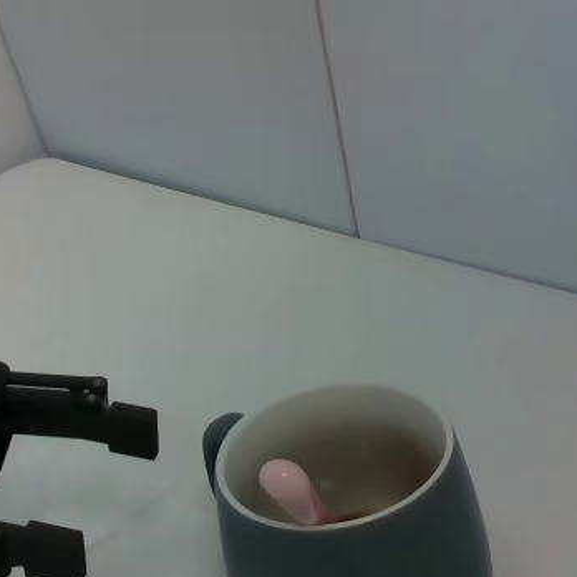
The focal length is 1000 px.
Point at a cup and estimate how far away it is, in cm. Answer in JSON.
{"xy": [353, 566], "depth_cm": 30.3}
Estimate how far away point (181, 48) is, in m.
0.661
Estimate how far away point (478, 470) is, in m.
0.436
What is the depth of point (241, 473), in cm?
34.4
